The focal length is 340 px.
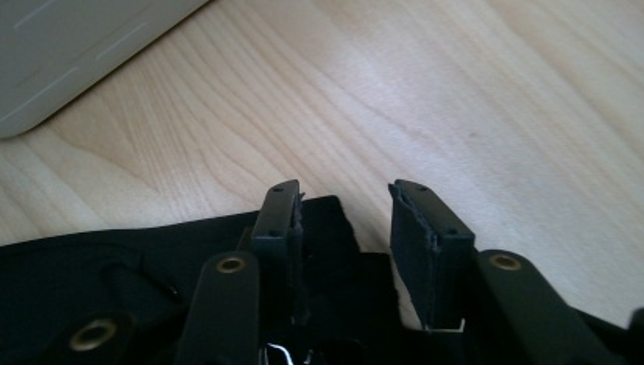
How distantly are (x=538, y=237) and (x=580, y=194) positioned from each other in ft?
0.070

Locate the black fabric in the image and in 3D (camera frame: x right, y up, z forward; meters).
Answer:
(326, 231), at (0.001, -0.015, 0.103)

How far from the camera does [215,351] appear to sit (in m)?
0.049

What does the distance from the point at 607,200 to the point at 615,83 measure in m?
0.044

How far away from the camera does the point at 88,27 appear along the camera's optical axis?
0.117 metres

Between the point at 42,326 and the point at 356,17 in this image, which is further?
the point at 356,17

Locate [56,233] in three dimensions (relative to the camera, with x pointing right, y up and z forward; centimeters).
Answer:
(-10.4, -2.0, 13.0)

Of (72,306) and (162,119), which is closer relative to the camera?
(72,306)

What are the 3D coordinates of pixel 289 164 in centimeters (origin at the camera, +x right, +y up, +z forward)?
(-1.2, 0.7, 12.7)

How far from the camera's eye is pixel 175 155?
133 millimetres

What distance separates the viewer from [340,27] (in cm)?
13.8

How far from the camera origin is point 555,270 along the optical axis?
0.365ft

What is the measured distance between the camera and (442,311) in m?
0.074

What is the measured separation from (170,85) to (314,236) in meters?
0.092

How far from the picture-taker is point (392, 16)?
13.7 cm

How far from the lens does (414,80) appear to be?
0.130 m

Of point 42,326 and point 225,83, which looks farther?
point 225,83

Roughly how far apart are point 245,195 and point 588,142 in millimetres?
123
